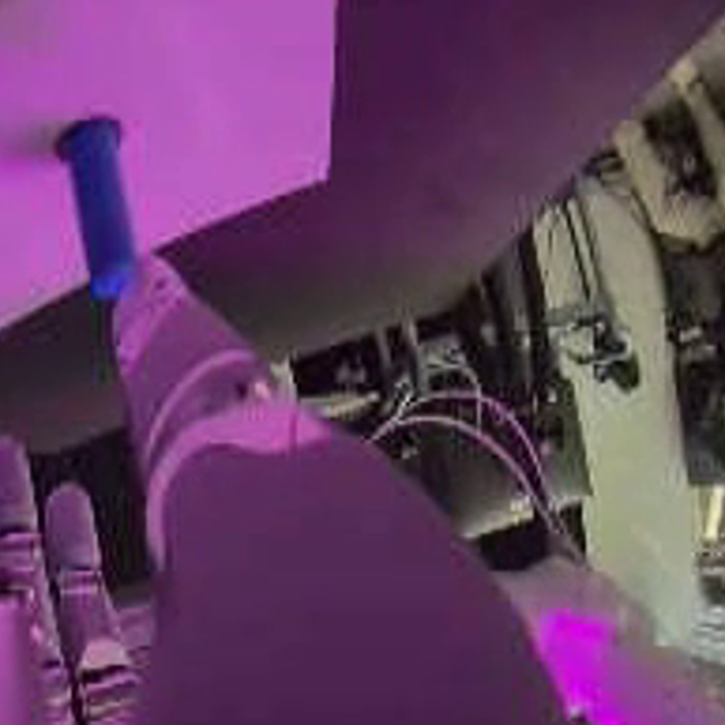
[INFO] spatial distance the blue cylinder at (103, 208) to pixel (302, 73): 3.2 inches
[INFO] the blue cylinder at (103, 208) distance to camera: 5.3 inches
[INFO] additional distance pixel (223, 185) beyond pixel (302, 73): 1.7 inches
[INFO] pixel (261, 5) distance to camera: 5.6 inches
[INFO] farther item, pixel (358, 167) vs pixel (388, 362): pixel (388, 362)
